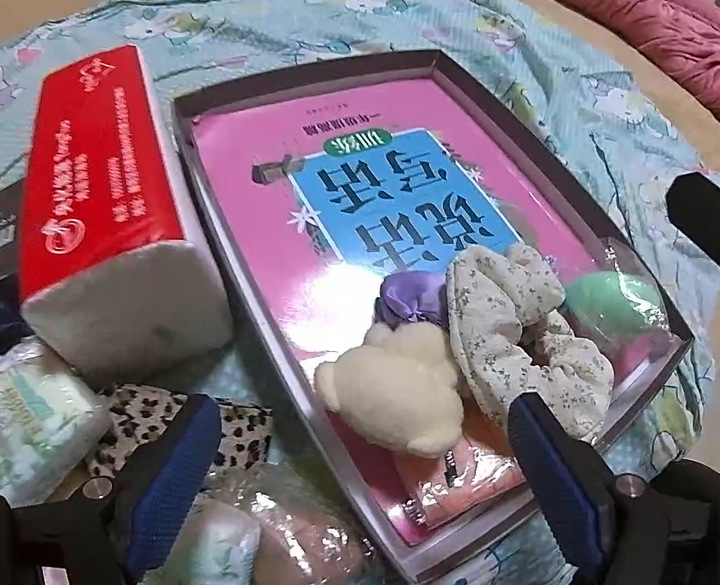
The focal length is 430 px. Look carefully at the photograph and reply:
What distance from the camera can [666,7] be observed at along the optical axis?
461 mm

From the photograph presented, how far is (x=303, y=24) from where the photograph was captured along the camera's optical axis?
14.66 inches

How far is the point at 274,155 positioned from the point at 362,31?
215mm

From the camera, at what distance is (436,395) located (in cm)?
16.1

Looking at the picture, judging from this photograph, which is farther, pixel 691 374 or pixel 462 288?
pixel 691 374

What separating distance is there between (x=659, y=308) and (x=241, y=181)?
0.848 ft

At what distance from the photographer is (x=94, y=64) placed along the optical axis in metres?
0.188

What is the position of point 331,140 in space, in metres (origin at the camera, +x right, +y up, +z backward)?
(-0.020, 0.103, -0.278)

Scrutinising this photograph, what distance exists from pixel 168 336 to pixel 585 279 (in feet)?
0.726

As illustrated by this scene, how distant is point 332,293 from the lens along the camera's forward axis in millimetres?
223

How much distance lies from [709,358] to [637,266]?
114 millimetres

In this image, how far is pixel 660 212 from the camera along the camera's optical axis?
303mm

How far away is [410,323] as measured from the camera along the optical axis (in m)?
0.186

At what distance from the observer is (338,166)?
267 mm

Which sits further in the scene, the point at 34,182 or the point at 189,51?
the point at 189,51

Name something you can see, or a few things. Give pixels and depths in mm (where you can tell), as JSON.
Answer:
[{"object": "floral white scrunchie", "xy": [518, 340]}, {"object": "shallow dark-rimmed box", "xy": [445, 65], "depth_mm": 318}, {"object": "leopard-print cloth", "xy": [142, 410], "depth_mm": 160}, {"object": "cream plush toy", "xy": [396, 396], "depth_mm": 159}, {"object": "purple scrunchie", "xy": [414, 298], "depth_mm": 194}, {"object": "small wipes pack", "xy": [24, 423], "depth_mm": 120}]

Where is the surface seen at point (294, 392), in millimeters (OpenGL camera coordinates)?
(-26, -40, -167)

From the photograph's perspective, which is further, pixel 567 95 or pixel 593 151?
pixel 567 95
